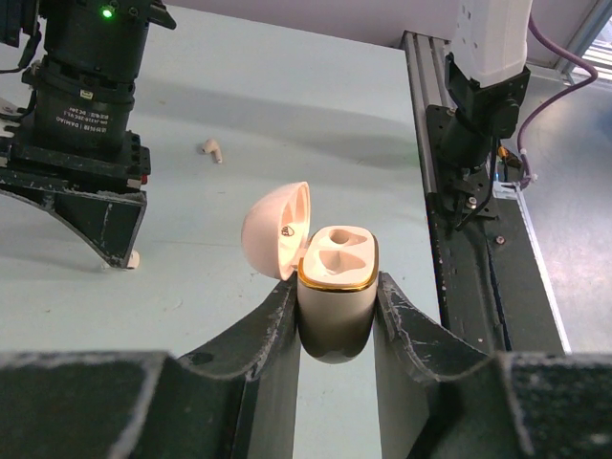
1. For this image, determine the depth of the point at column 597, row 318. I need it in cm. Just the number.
40.8
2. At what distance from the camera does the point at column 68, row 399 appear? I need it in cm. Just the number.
3.4
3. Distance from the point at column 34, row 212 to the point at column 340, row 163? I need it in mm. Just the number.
317
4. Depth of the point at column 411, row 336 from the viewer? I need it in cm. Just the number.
8.5
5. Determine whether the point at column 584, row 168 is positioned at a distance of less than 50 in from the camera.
yes
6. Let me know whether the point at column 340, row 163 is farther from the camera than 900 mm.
no
